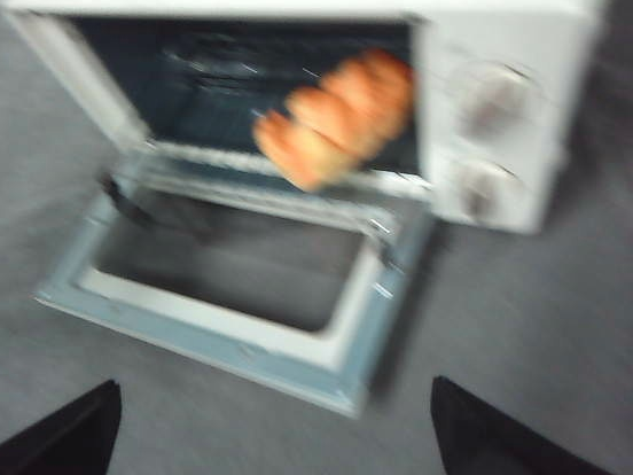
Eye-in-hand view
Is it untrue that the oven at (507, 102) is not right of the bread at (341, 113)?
yes
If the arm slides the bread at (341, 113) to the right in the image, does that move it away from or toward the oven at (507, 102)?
toward
